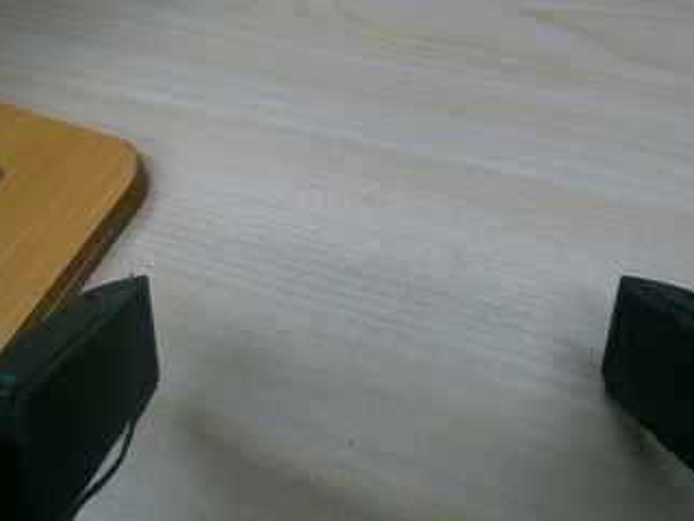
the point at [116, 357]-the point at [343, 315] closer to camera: the point at [116, 357]
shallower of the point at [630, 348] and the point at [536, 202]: the point at [630, 348]
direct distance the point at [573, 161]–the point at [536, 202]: 1.7cm
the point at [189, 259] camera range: 11.9cm
